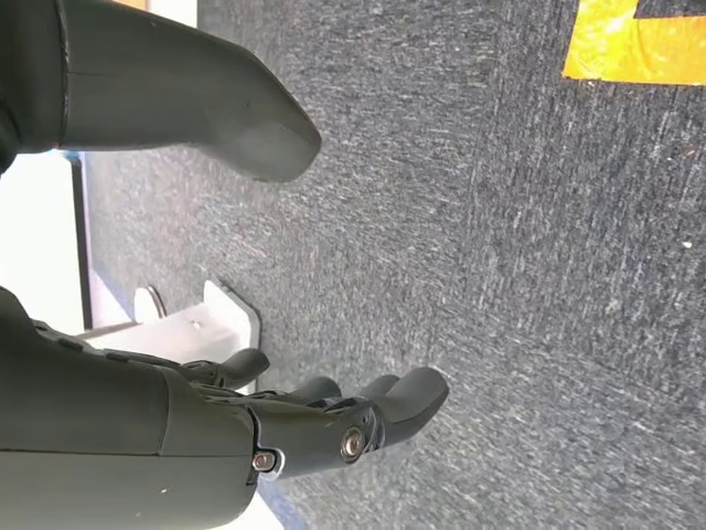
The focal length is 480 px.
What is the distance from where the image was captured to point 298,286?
1.222 meters

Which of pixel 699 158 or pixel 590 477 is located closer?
pixel 699 158

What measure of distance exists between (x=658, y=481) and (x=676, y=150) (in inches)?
16.01

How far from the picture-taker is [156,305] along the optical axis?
2.092m

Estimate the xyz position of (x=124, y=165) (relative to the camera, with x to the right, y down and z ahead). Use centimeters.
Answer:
(-118.7, -51.9, 237.1)

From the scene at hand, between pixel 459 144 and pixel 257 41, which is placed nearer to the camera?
pixel 459 144

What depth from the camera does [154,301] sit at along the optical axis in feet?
6.890

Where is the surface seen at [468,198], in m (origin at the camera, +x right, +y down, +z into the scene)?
(0.185, -0.108, 0.789)

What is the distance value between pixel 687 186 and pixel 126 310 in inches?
109.42

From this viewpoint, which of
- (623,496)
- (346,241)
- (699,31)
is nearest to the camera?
(699,31)

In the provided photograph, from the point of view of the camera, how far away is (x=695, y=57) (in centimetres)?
54.4

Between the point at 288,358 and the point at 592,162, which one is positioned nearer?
the point at 592,162

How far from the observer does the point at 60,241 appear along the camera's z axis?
121.91 inches

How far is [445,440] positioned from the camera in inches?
35.09

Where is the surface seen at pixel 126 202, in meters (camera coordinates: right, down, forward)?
(-1.209, -0.333, 2.438)

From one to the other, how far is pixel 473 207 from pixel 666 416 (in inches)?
15.00

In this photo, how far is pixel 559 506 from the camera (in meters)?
0.729

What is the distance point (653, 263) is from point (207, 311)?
4.072 feet

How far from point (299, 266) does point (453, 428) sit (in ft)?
1.792

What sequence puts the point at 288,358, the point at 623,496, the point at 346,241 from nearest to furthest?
the point at 623,496 → the point at 346,241 → the point at 288,358

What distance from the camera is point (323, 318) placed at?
3.778ft

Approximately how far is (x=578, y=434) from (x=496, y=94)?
1.659 feet

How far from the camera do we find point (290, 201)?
1198 mm
